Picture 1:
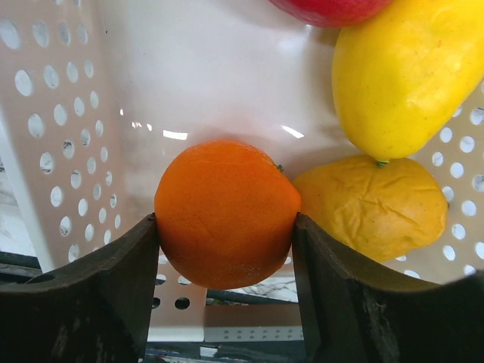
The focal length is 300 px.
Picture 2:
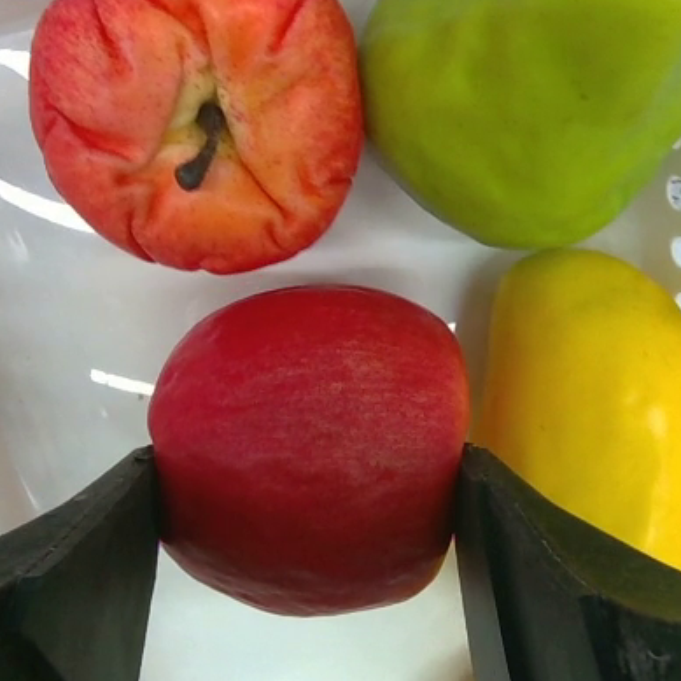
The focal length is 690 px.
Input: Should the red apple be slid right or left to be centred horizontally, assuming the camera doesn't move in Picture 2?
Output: right
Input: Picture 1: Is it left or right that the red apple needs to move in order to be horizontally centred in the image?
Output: left
